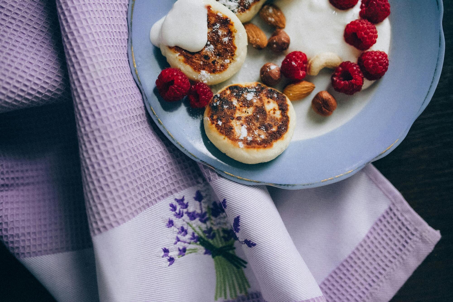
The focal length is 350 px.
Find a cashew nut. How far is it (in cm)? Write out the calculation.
Pixel: (323, 62)
Edge pixels: (307, 68), (339, 57)
Size in pixels = √((339 - 307)² + (68 - 57)²) = 34 px
True size ≈ 2.5 cm
Distance = focal length × true size / size in pixels = 350 × 2.5 / 34 = 25.7 cm
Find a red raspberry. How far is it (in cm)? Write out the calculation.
Pixel: (172, 84)
Edge pixels: (161, 71), (183, 97)
Size in pixels = √((183 - 161)² + (97 - 71)²) = 34 px
True size ≈ 2.2 cm
Distance = focal length × true size / size in pixels = 350 × 2.2 / 34 = 22.6 cm
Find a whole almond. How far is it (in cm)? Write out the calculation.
Pixel: (298, 90)
Edge pixels: (284, 94), (314, 85)
Size in pixels = √((314 - 284)² + (94 - 85)²) = 31 px
True size ≈ 2.3 cm
Distance = focal length × true size / size in pixels = 350 × 2.3 / 31 = 26.0 cm
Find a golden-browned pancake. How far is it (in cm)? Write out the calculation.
Pixel: (249, 122)
Edge pixels: (204, 115), (294, 128)
Size in pixels = √((294 - 204)² + (128 - 115)²) = 91 px
True size ≈ 6.3 cm
Distance = focal length × true size / size in pixels = 350 × 6.3 / 91 = 24.2 cm
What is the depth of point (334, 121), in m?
0.267
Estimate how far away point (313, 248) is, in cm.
27.2
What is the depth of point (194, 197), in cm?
25.0
